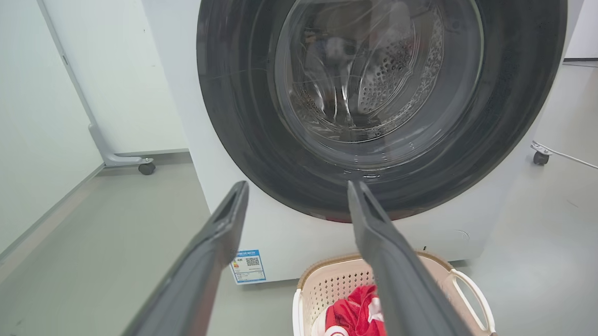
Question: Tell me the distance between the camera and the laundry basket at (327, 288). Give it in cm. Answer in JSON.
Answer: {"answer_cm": 50.2}

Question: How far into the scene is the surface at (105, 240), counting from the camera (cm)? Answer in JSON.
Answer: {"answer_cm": 77.9}

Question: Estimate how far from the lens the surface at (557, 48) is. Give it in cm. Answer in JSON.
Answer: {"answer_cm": 32.6}

